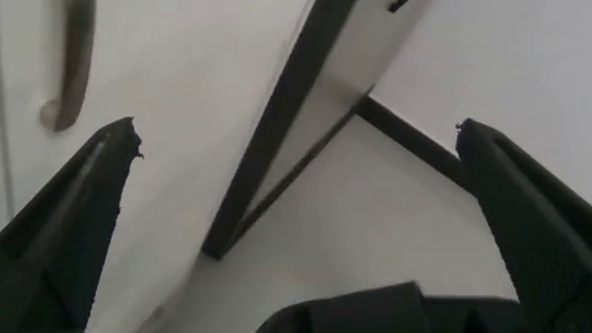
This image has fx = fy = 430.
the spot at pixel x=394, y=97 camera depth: 1084 mm
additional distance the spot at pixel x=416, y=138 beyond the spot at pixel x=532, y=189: 1014 mm
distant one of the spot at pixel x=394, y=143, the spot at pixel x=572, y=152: the spot at pixel x=394, y=143
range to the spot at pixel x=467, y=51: 956 mm
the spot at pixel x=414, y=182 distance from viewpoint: 1125 mm
